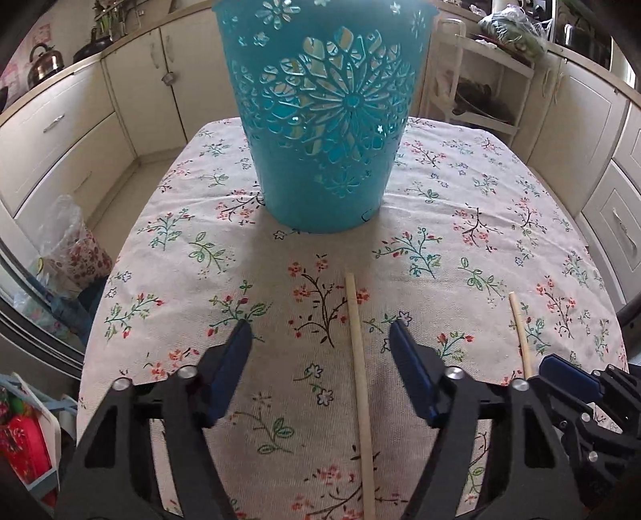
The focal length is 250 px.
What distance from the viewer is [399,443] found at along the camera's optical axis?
3.72 inches

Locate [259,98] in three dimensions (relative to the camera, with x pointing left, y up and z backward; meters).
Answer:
(0.030, 0.080, -0.100)

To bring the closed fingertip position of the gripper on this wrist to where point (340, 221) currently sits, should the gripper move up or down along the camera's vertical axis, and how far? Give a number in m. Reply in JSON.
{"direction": "up", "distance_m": 0.062}

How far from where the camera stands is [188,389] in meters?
0.064

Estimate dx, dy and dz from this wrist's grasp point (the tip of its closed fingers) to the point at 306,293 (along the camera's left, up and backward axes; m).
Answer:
(0.007, 0.014, -0.019)

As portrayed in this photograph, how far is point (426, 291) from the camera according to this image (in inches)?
5.89

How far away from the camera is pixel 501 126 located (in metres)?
0.650

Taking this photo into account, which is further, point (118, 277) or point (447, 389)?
point (118, 277)

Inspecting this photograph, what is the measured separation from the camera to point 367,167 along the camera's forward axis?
13.5 cm

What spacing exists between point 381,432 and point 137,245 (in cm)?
22.4

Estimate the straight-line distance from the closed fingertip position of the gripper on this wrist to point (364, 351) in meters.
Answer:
0.029

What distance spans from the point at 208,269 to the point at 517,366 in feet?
0.724

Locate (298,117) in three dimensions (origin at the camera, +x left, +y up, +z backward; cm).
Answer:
(1.0, 6.8, -10.3)

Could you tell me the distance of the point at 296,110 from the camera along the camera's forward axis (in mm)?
100

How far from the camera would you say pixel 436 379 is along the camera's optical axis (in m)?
0.071

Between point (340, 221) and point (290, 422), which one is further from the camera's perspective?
point (340, 221)

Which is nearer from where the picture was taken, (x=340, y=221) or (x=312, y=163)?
(x=312, y=163)

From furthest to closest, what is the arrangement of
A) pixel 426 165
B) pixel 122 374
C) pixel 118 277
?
1. pixel 426 165
2. pixel 118 277
3. pixel 122 374

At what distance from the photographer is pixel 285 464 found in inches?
3.49

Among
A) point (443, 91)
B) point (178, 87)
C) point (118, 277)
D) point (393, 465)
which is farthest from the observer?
point (178, 87)

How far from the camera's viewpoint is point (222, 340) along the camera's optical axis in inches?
5.13

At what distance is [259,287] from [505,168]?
0.344 metres

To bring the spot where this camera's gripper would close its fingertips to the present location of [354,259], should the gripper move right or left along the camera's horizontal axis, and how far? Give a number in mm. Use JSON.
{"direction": "right", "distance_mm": 24}

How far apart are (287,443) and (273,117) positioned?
162mm

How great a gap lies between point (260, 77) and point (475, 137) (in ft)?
1.183

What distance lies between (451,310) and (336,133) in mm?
126

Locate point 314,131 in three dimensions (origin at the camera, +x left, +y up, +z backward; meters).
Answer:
(0.002, 0.063, -0.109)
